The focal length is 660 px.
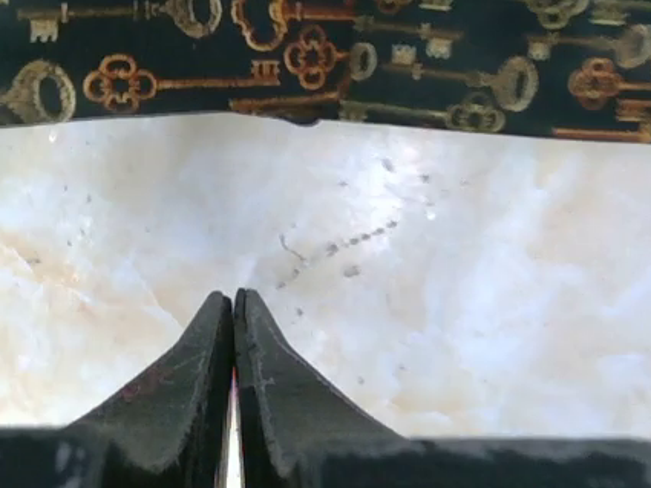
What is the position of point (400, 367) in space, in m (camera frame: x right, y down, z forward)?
(0.018, 0.031, 0.173)

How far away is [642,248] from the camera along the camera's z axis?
0.563ft

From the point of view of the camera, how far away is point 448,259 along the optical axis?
0.544ft

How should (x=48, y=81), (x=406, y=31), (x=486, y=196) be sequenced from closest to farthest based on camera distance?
(x=48, y=81), (x=406, y=31), (x=486, y=196)

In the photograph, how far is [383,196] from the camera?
0.159 m

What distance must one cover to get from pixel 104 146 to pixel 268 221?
1.65 inches

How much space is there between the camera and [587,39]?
14.6cm

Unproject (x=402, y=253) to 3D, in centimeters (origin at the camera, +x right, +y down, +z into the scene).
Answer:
(1.8, 0.2, 16.4)

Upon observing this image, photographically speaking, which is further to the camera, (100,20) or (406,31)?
(406,31)

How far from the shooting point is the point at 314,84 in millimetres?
137

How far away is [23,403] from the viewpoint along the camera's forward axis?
16.2 centimetres

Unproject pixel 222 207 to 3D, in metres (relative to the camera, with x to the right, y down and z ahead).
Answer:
(-0.024, -0.009, 0.154)

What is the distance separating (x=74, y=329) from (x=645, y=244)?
0.466ft

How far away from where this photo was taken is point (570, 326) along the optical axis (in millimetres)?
176

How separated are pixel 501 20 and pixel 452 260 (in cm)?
5.7

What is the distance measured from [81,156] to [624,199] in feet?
0.424

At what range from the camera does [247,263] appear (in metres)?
0.159

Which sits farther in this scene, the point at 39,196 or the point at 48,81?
the point at 39,196

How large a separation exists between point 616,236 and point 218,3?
11.2 centimetres

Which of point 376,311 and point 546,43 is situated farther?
point 376,311

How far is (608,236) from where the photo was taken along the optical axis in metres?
0.170

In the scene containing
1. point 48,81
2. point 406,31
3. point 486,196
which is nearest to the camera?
point 48,81

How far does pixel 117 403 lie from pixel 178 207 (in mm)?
75
